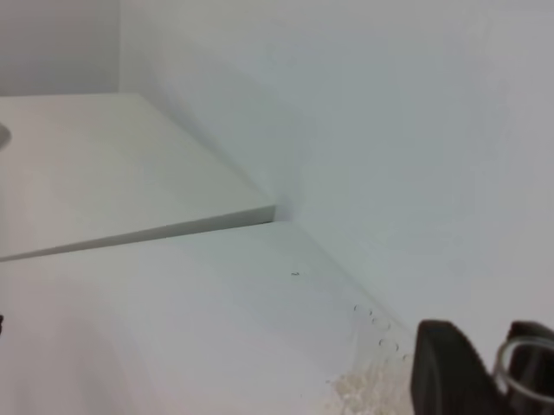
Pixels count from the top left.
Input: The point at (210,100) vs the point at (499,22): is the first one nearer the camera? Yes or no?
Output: no
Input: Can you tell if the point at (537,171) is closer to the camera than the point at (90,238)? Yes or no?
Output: yes
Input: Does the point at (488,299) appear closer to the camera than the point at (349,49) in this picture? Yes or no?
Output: yes
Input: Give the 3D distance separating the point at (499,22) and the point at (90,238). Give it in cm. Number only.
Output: 56.7
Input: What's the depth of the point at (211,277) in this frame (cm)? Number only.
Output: 71.2
